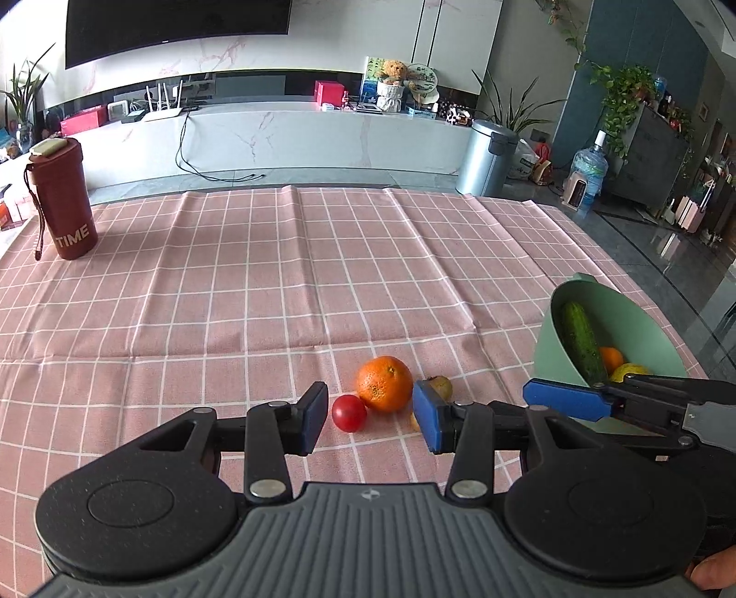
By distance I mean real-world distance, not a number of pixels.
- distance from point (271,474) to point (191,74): 194.3 centimetres
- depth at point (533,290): 43.7 centimetres
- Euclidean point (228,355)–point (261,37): 174.3 centimetres
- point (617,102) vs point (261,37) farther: point (617,102)
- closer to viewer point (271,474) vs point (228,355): point (271,474)
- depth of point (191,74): 127.8 centimetres
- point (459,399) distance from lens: 29.3 centimetres
